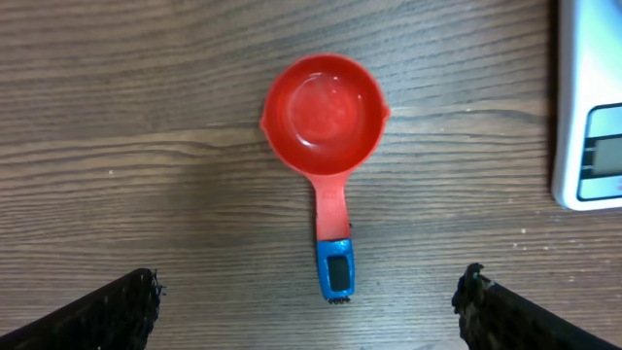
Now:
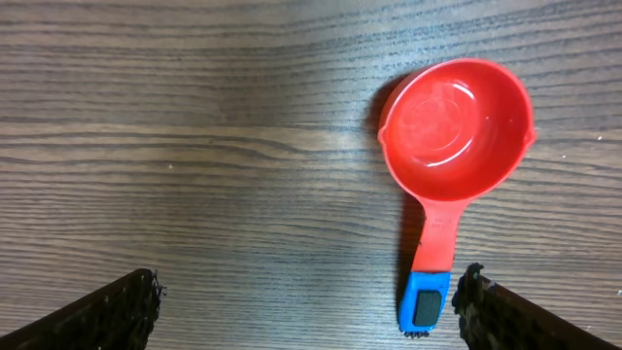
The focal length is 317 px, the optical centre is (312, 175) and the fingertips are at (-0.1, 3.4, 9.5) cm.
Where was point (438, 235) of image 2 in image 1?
[329, 206]
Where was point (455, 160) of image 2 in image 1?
[342, 140]
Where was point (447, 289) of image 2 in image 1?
[352, 254]
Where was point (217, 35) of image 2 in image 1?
[135, 59]
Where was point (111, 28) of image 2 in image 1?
[49, 62]
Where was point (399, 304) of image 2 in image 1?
[319, 274]
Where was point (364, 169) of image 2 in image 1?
[272, 157]
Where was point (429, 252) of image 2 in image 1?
[325, 221]
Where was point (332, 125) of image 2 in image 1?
[239, 123]
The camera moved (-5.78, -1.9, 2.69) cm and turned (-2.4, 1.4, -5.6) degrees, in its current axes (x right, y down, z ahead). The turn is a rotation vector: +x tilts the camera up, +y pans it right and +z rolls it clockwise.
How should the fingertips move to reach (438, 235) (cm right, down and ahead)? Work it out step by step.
In image 1: (329, 206)
Lens distortion: small
Corrected for the turn = (329, 206) rotated by (2.4, -1.4, 5.6) degrees = (319, 194)
Disparity in x = 319 - 438 = -119 px
Pixels from centre = 319 - 312 = 7 px
Depth = (focal length * move right - pixels from centre * move ahead) / disparity = (317 * (-5.78) - 7 * 2.69) / (-119) = (-1832.26 - 18.83) / (-119) = -1851.09 / (-119) = 15.6 cm
Right of the camera = (x - centre x) * depth / focal length = (438 - 312) * 15.6 / 317 = 6.2 cm
Down from the camera = (y - centre y) * depth / focal length = (235 - 175) * 15.6 / 317 = 3.0 cm
From the fingertips = (right, down, depth) - fingertips = (6.2, 3.0, 15.6) - (-0.1, 3.4, 9.5) = (6.3, -0.4, 6.1) cm
Between the fingers? no
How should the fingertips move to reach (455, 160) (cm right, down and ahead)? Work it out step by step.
In image 1: (342, 140)
Lens distortion: small
Corrected for the turn = (342, 140) rotated by (2.4, -1.4, 5.6) degrees = (338, 129)
Disparity in x = 338 - 455 = -117 px
Pixels from centre = 338 - 312 = 26 px
Depth = (focal length * move right - pixels from centre * move ahead) / disparity = (317 * (-5.78) - 26 * 2.69) / (-117) = (-1832.26 - 69.94) / (-117) = -1902.2 / (-117) = 16.3 cm
Right of the camera = (x - centre x) * depth / focal length = (455 - 312) * 16.3 / 317 = 7.4 cm
Down from the camera = (y - centre y) * depth / focal length = (160 - 175) * 16.3 / 317 = -0.8 cm
From the fingertips = (right, down, depth) - fingertips = (7.4, -0.8, 16.3) - (-0.1, 3.4, 9.5) = (7.5, -4.2, 6.8) cm
Between the fingers? no
